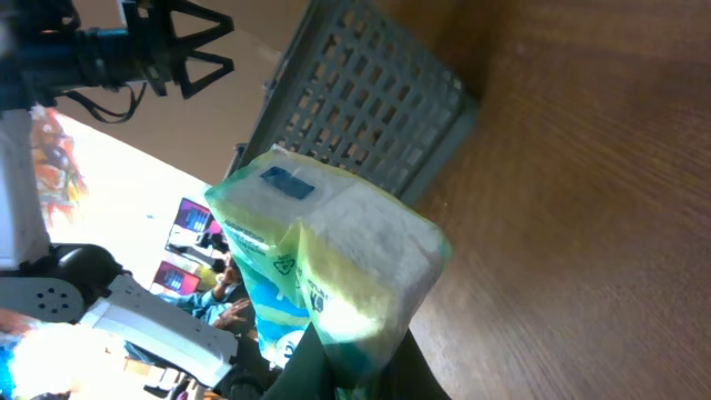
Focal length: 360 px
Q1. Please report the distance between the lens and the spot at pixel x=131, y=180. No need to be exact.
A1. 261 cm

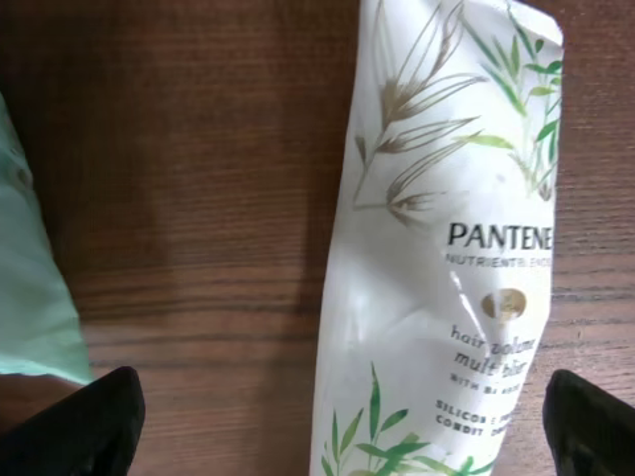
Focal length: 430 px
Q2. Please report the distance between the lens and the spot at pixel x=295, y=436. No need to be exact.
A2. 16 cm

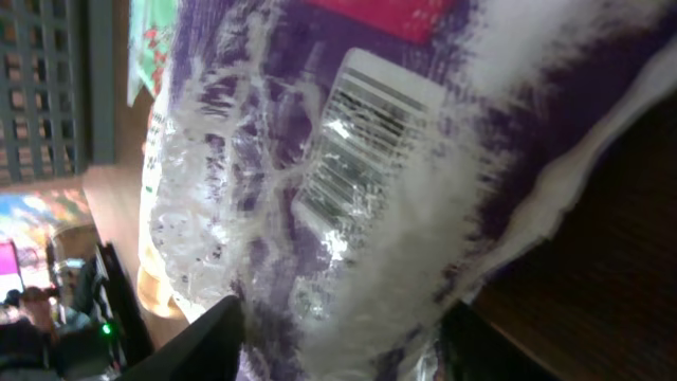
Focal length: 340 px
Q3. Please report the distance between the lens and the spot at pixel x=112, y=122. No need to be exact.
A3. 48 cm

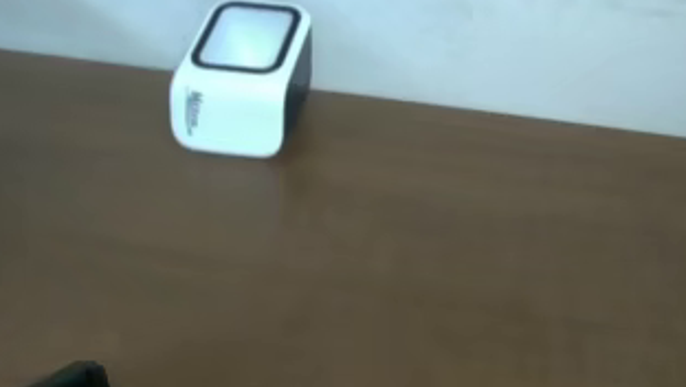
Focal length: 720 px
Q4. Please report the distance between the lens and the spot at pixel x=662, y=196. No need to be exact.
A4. 53 cm

